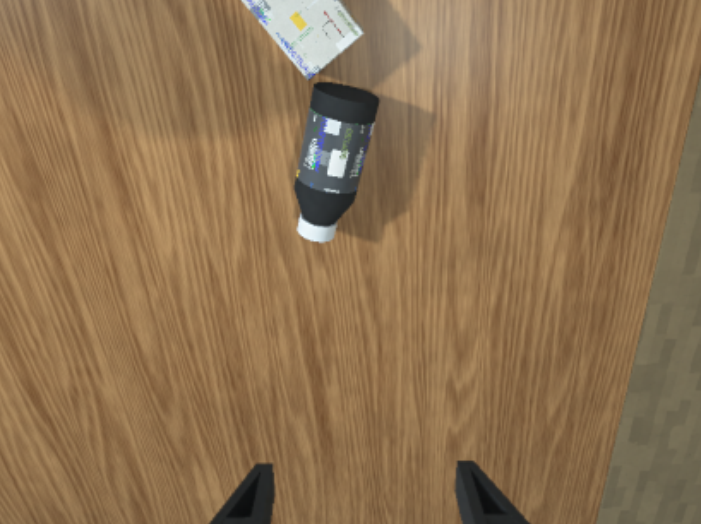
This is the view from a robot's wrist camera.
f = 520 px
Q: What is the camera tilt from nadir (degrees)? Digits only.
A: 31
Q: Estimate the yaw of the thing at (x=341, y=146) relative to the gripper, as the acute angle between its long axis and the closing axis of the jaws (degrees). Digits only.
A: 77
